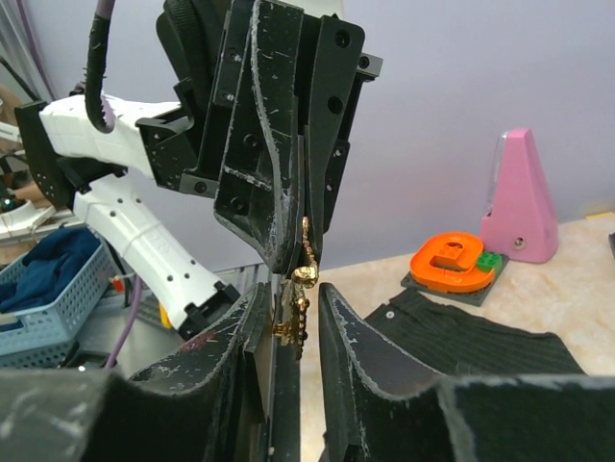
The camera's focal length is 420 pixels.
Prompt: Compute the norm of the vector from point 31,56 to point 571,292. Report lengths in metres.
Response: My estimate is 0.882 metres.

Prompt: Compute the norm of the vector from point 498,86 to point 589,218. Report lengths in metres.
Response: My estimate is 0.287 metres.

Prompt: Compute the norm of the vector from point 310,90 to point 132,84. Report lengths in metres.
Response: My estimate is 0.595 metres.

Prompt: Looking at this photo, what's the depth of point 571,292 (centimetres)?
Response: The camera is 58.5 centimetres from point 571,292.

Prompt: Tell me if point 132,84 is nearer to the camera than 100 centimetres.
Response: Yes.

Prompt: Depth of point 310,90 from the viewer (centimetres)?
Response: 17.8 centimetres, roughly.

